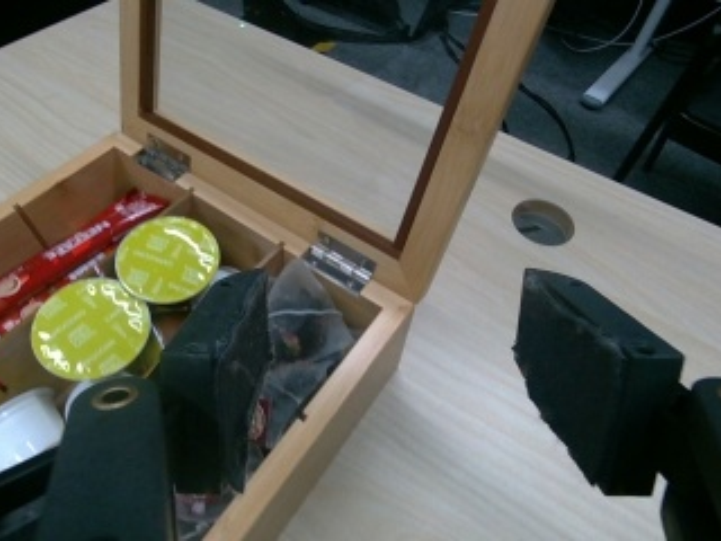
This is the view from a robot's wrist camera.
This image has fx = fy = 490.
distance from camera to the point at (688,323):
35 centimetres
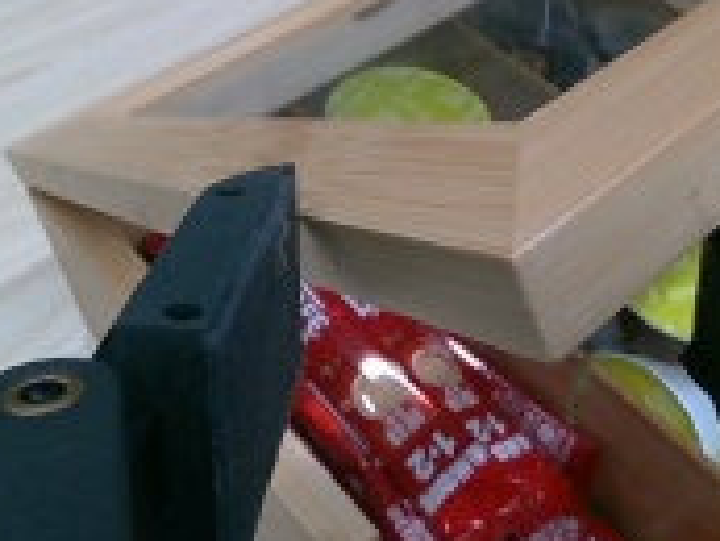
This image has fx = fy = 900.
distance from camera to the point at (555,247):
8 centimetres
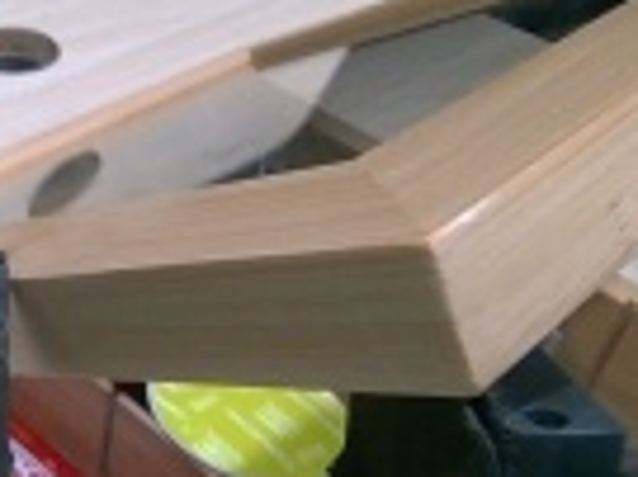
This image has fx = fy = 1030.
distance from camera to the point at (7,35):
53 centimetres
